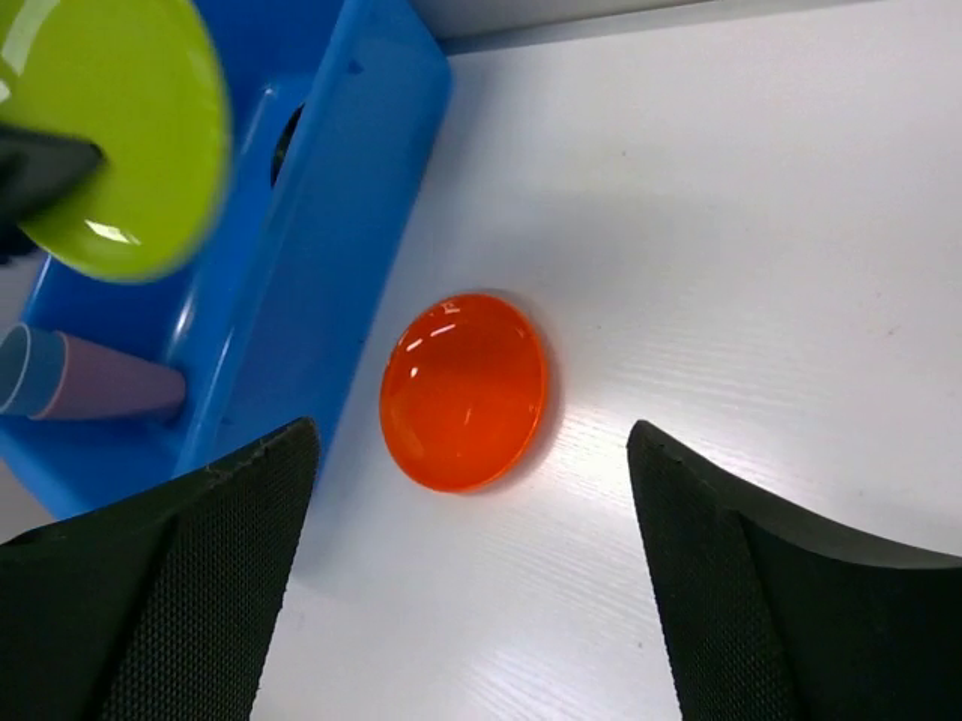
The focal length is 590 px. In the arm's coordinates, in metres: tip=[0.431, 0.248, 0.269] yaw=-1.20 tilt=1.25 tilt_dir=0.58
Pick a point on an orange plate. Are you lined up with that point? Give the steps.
Orange plate: at (466, 376)
Going straight down, the gripper lands at: (712, 501)
Gap right in the image ≈ -0.169 m
Gap up in the image ≈ 0.099 m
Image right, in the arm's axes = (cos(yaw), sin(yaw)) = (cos(-1.20), sin(-1.20)) = (0.362, -0.932)
Image up, in the arm's axes = (-sin(yaw), cos(yaw)) = (0.932, 0.362)
Move = gap right × image right + gap up × image up = -0.169 × (0.362, -0.932) + 0.099 × (0.932, 0.362) = (0.031, 0.193) m
Target = tip + move = (0.431, 0.248) + (0.031, 0.193) = (0.462, 0.441) m
Distance to move = √(0.031² + 0.193²) = 0.195 m
Lined up (within 0.02 m)? 0.195 ≥ 0.02, so no
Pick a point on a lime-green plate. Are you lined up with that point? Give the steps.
Lime-green plate: at (117, 74)
Going straight down, the gripper lands at: (712, 501)
Gap right in the image ≈ -0.172 m
Gap up in the image ≈ 0.174 m
Image right, in the arm's axes = (cos(yaw), sin(yaw)) = (cos(-1.20), sin(-1.20)) = (0.362, -0.932)
Image up, in the arm's axes = (-sin(yaw), cos(yaw)) = (0.932, 0.362)
Move = gap right × image right + gap up × image up = -0.172 × (0.362, -0.932) + 0.174 × (0.932, 0.362) = (0.100, 0.223) m
Target = tip + move = (0.431, 0.248) + (0.100, 0.223) = (0.531, 0.471) m
Distance to move = √(0.100² + 0.223²) = 0.244 m
Lined up (within 0.02 m)? 0.244 ≥ 0.02, so no
